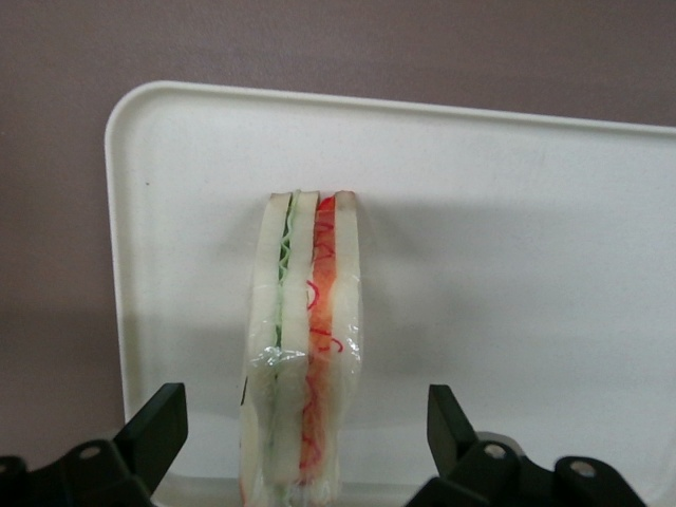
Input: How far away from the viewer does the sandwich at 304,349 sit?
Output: 14.7 centimeters.
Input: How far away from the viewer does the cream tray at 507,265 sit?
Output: 24.3 centimeters.
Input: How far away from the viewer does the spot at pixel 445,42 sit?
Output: 21.0 centimeters.
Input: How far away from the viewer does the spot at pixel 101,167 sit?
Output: 22.2 centimeters.
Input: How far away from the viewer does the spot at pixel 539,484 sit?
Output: 9.9 centimeters.
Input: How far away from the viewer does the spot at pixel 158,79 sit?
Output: 21.1 centimeters.
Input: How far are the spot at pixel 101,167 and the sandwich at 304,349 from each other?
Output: 16.2 centimeters.
